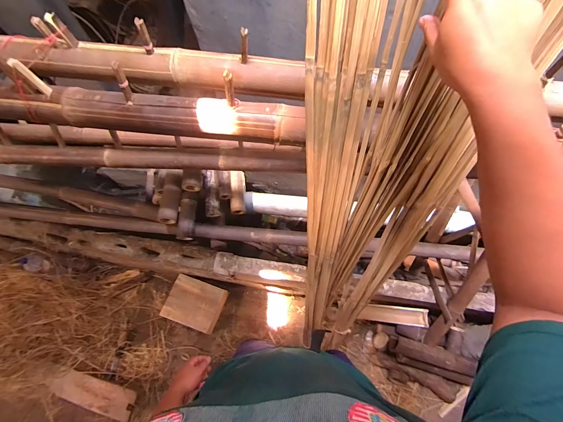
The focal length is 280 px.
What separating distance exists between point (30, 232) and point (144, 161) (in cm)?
116.1

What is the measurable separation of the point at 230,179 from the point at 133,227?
56.2cm

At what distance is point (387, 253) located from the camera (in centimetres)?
68.5

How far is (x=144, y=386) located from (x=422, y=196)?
1536 millimetres

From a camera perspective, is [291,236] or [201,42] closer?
[201,42]

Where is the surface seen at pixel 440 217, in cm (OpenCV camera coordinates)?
(68.9, 3.1, 122.0)

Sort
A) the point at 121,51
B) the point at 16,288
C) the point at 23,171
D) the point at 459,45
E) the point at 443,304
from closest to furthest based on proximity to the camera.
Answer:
the point at 459,45 → the point at 121,51 → the point at 443,304 → the point at 16,288 → the point at 23,171

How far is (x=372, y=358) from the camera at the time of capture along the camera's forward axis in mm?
1385

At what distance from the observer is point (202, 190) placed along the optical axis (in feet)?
4.49

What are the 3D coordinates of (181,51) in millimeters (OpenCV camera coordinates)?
(-196, -311, 572)

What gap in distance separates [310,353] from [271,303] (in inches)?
41.34

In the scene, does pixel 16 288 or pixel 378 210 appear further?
pixel 16 288

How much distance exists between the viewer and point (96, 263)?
1589mm

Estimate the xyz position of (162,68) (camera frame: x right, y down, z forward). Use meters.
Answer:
(-0.240, -0.286, 0.590)

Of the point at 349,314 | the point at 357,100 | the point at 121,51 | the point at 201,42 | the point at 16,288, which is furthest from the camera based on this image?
the point at 16,288

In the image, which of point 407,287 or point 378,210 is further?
point 407,287

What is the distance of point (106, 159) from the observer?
2.883 feet

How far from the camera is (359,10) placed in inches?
14.15

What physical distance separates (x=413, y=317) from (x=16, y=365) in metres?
1.85

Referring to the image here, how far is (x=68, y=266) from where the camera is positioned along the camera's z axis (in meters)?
1.51

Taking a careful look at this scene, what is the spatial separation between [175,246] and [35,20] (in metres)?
1.05

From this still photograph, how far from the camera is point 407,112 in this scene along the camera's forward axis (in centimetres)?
43.0

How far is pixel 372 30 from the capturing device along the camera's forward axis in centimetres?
36.3
